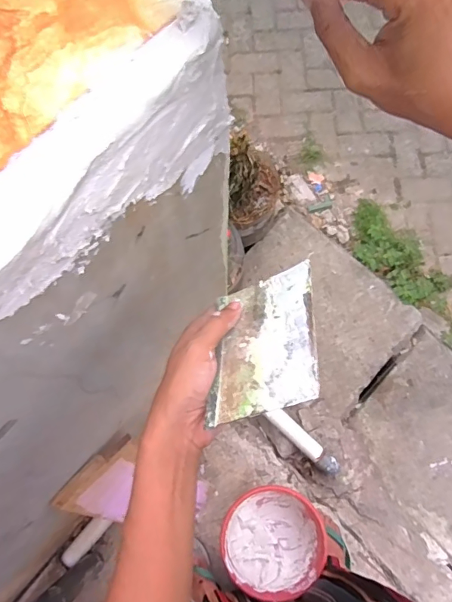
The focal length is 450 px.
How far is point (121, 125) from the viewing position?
9.83 inches

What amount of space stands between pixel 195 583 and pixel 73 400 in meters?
0.793

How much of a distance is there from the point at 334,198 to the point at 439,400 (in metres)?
0.741

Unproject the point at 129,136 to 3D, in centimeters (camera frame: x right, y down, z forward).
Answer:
(-5.5, -9.4, 25.7)

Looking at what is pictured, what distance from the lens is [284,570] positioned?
3.549 feet

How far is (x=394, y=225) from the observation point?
1577 mm

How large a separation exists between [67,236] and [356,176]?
151.8 cm

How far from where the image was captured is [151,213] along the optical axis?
0.338 m

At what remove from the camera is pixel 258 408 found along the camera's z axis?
292 mm

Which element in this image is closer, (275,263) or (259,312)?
(259,312)

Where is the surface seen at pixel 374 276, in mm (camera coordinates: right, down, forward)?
(449, -75, 1364)

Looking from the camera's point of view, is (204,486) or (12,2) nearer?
(12,2)

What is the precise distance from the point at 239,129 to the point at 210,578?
4.647 ft

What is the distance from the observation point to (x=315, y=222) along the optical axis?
153.8cm

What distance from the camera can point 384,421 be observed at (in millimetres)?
1303

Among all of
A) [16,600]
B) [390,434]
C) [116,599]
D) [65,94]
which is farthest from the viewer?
[390,434]

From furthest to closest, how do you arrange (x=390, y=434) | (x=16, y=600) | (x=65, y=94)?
1. (x=390, y=434)
2. (x=16, y=600)
3. (x=65, y=94)

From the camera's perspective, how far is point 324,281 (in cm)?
137.2

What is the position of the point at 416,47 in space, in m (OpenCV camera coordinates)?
(0.091, -0.121, 0.215)

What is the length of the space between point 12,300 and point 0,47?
14.1 cm

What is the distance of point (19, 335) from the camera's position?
0.979 feet

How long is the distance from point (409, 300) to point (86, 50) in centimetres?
128.8
